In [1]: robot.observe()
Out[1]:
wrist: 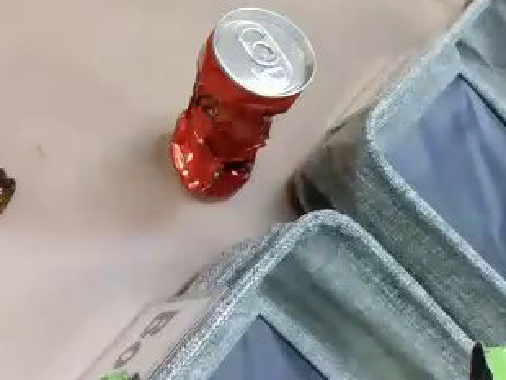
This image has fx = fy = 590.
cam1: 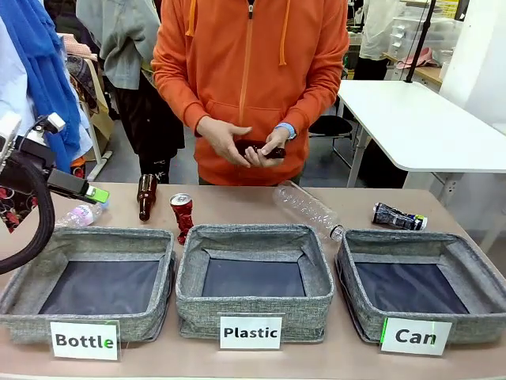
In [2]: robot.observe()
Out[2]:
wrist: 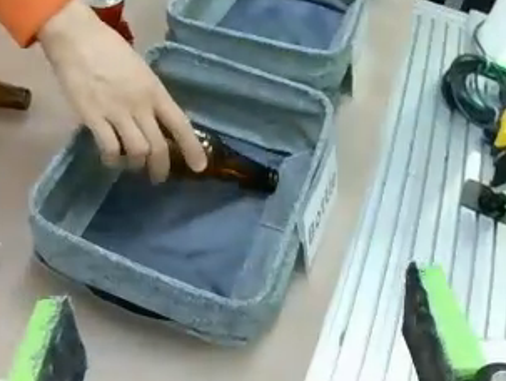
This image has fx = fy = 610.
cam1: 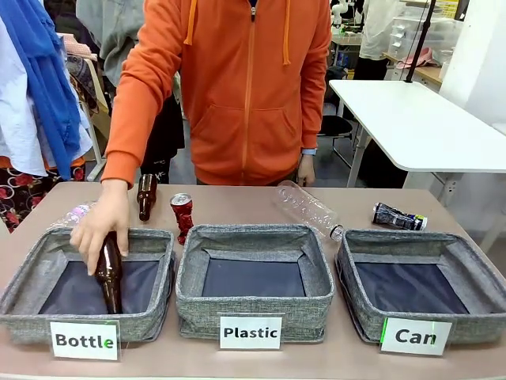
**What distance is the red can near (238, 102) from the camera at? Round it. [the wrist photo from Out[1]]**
11 in

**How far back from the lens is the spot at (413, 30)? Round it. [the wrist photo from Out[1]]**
21 in

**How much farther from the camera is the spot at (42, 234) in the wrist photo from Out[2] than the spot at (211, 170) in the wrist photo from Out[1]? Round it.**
6 in

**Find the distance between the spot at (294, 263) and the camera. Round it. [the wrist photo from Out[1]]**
13 in

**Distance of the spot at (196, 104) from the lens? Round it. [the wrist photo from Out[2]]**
28 in

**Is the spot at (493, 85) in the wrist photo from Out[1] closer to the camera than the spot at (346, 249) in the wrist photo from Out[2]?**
Yes

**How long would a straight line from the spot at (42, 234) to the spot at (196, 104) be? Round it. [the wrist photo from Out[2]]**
11 in

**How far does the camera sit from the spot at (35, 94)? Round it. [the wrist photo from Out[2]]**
28 in

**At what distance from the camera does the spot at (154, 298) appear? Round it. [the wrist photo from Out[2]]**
20 in

